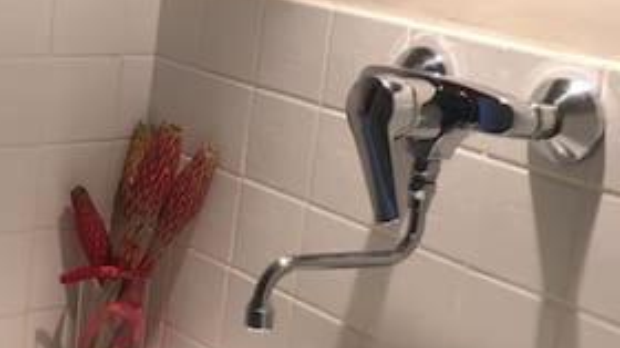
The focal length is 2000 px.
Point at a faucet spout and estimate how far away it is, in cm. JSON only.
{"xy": [346, 260], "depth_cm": 164.5}
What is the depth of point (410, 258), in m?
1.72
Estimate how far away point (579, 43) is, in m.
1.58
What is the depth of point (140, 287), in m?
1.98
